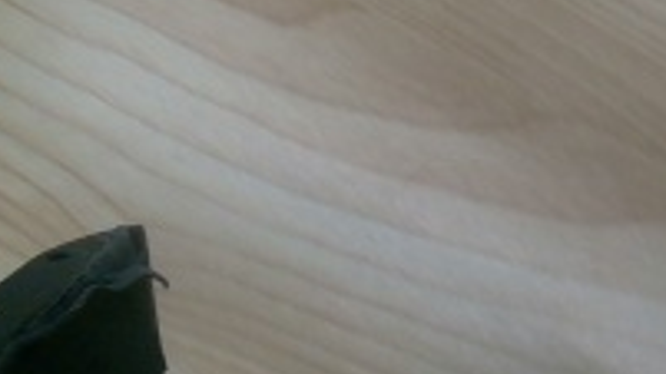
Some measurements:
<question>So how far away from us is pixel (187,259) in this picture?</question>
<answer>147 mm</answer>
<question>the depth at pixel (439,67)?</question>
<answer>159 mm</answer>
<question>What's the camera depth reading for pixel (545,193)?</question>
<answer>148 mm</answer>
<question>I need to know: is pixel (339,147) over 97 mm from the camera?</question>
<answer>Yes</answer>
